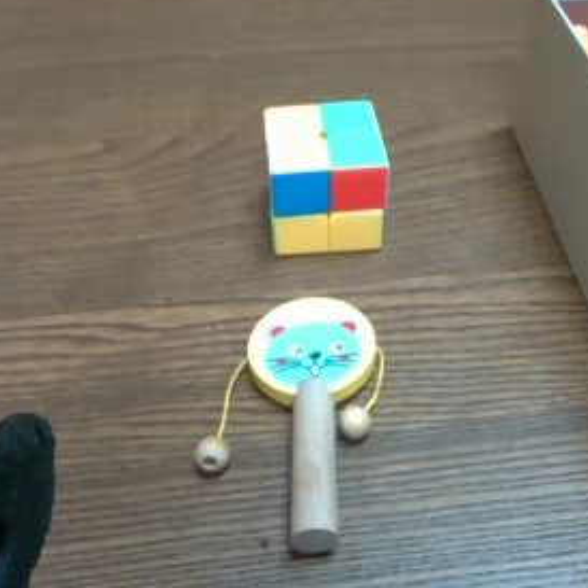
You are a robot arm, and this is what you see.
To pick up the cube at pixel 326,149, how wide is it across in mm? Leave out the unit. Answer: 49
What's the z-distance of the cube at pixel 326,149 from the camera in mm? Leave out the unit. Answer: 298
